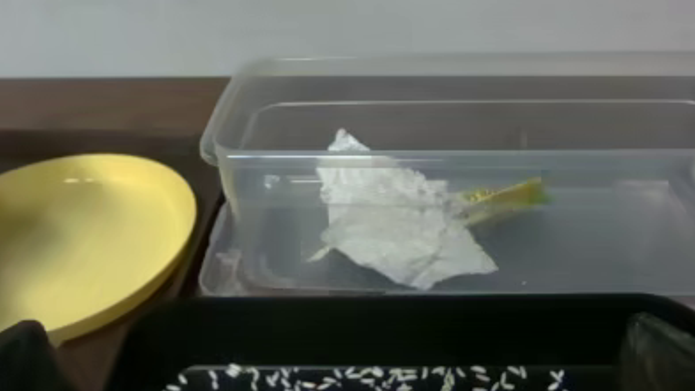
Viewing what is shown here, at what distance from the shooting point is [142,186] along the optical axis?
41.4cm

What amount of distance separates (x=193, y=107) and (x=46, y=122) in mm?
139

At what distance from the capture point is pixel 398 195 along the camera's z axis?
0.308 meters

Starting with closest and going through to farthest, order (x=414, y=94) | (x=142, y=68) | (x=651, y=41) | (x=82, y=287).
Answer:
(x=82, y=287) → (x=414, y=94) → (x=651, y=41) → (x=142, y=68)

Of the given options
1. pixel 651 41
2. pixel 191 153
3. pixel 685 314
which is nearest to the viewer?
pixel 685 314

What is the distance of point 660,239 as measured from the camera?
372mm

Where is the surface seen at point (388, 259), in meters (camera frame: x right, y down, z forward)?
(0.022, 0.034, 0.316)

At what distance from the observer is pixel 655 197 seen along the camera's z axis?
1.331 ft

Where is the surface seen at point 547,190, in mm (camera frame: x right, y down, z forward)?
(119, -4, 349)

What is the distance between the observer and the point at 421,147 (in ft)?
1.307

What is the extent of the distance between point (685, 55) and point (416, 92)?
33.4 centimetres

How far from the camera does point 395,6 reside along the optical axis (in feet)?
1.830

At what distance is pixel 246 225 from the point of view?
1.044ft

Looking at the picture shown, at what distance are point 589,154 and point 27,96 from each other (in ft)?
1.781

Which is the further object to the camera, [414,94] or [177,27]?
[177,27]

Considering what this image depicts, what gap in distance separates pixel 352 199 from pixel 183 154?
8.28 inches

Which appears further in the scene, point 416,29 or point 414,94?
point 416,29

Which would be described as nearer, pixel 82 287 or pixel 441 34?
pixel 82 287

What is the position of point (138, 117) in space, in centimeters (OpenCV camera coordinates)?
(-19.7, -7.4, 53.1)

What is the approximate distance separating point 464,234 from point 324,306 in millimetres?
91

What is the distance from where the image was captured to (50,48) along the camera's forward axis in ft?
1.976

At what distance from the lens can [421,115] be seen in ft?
1.267

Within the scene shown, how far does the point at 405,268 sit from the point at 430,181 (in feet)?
0.163
